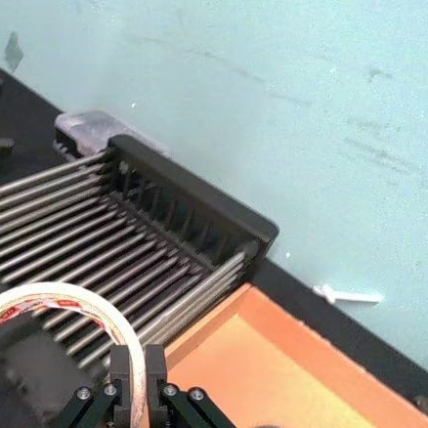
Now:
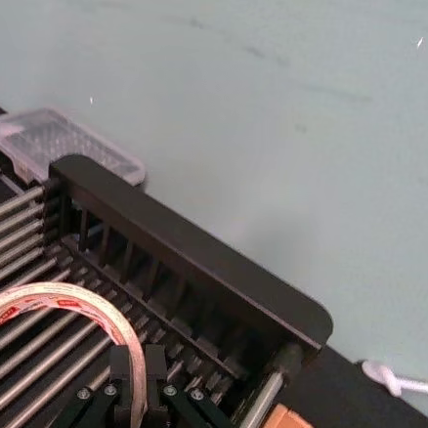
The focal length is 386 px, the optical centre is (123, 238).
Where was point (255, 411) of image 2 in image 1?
[225, 264]
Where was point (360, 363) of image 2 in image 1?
[312, 287]
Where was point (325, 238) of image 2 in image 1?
[288, 196]
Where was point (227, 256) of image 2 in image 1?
[218, 195]
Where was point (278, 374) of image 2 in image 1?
[242, 253]
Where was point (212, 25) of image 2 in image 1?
[218, 56]
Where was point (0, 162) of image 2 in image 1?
[67, 144]
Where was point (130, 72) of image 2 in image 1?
[163, 85]
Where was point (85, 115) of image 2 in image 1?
[128, 116]
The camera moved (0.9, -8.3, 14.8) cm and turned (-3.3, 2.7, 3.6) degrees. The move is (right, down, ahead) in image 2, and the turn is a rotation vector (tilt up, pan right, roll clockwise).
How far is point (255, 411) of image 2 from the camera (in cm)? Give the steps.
Same point in image 1: (225, 264)
Lens distortion: small
Corrected for the turn = (225, 264) rotated by (3.3, -2.7, -3.6) degrees = (206, 236)
Shift in y = 236 − 411 = -175 px
Pixels from centre = 236 − 238 = -2 px
Depth = (focal length × move down − pixels from centre × move ahead) / shift = (386 × (-8.3) − (-2) × 14.8) / (-175) = (-3203.8 − (-29.6)) / (-175) = -3174.2 / (-175) = 18.1 cm
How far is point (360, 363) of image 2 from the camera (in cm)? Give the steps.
Same point in image 1: (312, 287)
Lens distortion: small
Corrected for the turn = (312, 287) rotated by (3.3, -2.7, -3.6) degrees = (291, 253)
Shift in y = 253 − 363 = -110 px
Pixels from centre = 253 − 238 = 15 px
Depth = (focal length × move down − pixels from centre × move ahead) / shift = (386 × (-8.3) − 15 × 14.8) / (-110) = (-3203.8 − 222) / (-110) = -3425.8 / (-110) = 31.1 cm
